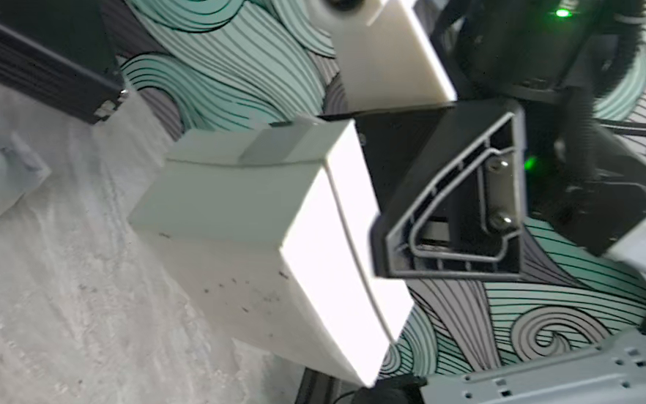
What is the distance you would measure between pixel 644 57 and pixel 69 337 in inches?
28.41

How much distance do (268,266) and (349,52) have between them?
0.13 meters

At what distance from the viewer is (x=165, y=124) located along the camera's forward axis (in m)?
0.78

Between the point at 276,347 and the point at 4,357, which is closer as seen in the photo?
the point at 276,347

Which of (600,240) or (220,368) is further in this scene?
(220,368)

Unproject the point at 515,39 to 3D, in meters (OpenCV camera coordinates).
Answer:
(0.092, -0.076, 0.269)

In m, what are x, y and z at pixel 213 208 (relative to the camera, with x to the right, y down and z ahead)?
(-0.036, 0.002, 0.156)

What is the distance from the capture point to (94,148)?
53.2cm

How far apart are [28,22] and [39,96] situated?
0.08 metres

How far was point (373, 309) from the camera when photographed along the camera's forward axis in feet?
0.58

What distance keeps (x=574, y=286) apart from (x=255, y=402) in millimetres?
481

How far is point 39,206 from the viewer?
41.1 centimetres

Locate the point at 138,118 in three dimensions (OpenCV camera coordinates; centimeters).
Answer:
(-26.3, -11.0, 66.0)

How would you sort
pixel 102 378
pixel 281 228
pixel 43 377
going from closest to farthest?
pixel 281 228 → pixel 43 377 → pixel 102 378

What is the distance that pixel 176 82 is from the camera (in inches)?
30.15

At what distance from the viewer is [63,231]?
42.0 centimetres

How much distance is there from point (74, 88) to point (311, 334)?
1.512 ft

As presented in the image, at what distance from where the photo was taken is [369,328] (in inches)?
6.89

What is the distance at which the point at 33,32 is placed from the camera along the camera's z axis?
17.36 inches

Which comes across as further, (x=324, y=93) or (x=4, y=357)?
(x=324, y=93)

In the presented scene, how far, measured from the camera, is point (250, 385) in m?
0.54

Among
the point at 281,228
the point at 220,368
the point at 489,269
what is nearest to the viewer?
the point at 281,228

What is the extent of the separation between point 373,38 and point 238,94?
55.8 cm
